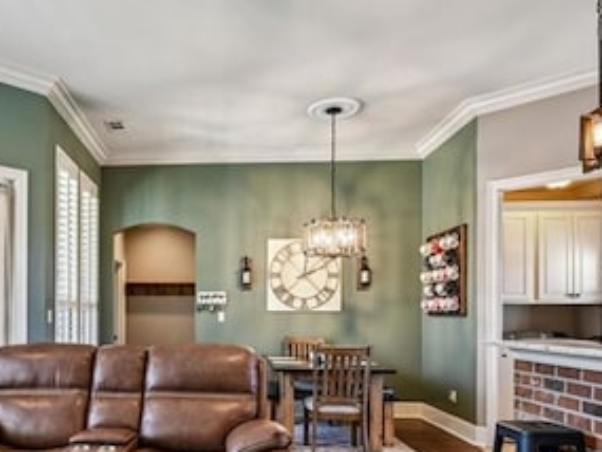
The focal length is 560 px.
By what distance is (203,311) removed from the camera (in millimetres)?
6852

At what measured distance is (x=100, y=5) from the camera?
11.8 feet

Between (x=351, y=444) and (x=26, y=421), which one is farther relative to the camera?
(x=351, y=444)

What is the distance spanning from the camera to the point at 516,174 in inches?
221

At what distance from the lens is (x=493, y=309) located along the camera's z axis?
5584 mm

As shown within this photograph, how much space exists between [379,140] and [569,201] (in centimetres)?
227

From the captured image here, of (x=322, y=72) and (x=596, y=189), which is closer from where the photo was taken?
(x=322, y=72)

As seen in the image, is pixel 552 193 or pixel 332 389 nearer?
pixel 332 389

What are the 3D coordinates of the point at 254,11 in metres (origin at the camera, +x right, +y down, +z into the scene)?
(-0.36, -1.36, 3.88)

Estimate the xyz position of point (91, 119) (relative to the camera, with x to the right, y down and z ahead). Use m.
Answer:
(-2.16, -1.08, 5.58)

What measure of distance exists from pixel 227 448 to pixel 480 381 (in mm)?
3538

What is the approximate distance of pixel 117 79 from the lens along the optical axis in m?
4.71

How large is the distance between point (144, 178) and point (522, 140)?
4.04 meters

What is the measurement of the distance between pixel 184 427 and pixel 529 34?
3592 millimetres

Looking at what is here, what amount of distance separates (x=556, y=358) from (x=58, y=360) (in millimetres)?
2735

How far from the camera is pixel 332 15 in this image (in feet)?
13.2

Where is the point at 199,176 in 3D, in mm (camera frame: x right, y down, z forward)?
(-1321, -599, 7053)

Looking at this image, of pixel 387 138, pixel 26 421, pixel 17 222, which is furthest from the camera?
pixel 387 138

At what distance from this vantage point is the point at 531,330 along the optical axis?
291 inches

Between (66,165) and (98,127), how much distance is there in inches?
32.9

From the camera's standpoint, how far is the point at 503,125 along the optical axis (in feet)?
19.0

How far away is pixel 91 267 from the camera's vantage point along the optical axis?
614cm

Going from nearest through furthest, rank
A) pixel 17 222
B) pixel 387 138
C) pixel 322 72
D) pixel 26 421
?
pixel 26 421
pixel 17 222
pixel 322 72
pixel 387 138
